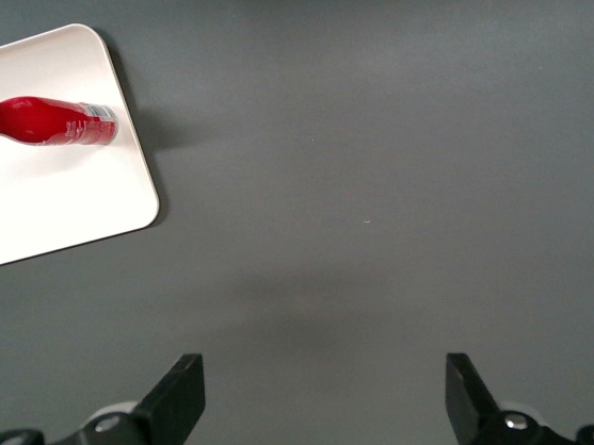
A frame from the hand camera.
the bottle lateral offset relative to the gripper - left 31.0 cm
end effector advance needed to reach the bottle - 27.7 cm
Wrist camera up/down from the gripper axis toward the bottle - up
